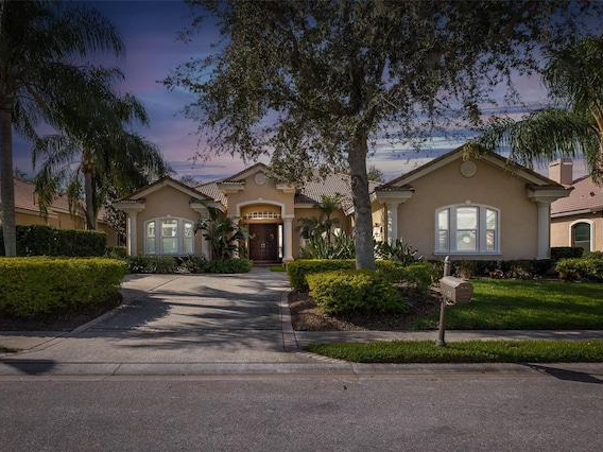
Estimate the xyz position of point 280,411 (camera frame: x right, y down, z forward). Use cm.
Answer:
(-22, 195, 489)

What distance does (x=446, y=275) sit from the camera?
7081 millimetres

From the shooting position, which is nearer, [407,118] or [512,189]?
[407,118]

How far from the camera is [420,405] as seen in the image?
5.04 meters

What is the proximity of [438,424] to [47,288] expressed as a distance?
25.0ft

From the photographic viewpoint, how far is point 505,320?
351 inches

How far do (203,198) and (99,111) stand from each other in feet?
33.6

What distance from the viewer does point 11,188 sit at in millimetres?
11115

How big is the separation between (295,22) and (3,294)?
821 centimetres

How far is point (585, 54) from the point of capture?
11056mm

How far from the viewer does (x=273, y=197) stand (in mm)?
23478

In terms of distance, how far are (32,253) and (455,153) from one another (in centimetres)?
1518

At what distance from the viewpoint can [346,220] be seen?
24684mm

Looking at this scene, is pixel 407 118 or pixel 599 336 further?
pixel 407 118

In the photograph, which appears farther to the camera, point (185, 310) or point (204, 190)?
point (204, 190)

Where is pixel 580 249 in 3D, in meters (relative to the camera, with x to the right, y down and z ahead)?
(11.21, 0.96, 18.69)

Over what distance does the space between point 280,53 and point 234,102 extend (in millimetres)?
1512

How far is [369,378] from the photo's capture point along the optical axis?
6.03 m

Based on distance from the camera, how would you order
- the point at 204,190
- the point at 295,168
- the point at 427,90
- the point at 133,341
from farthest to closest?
the point at 204,190 → the point at 295,168 → the point at 427,90 → the point at 133,341

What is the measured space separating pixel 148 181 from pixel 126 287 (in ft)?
33.7

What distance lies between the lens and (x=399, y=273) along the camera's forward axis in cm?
1117

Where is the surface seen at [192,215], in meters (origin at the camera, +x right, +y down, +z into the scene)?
(-5.26, -0.49, 22.35)

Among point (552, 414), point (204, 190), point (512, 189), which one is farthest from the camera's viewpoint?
point (204, 190)
